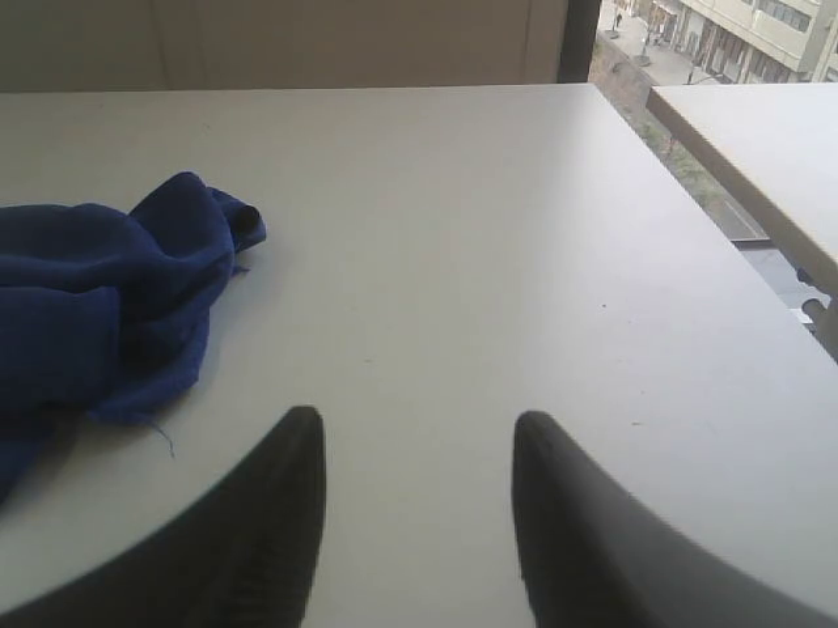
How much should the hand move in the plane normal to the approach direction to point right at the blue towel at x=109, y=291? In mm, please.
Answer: 148mm to the left, 41mm down
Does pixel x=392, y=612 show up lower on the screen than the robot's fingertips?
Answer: yes
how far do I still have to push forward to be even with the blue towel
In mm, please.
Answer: ~196mm
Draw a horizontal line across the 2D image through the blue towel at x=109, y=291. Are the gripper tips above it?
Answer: no
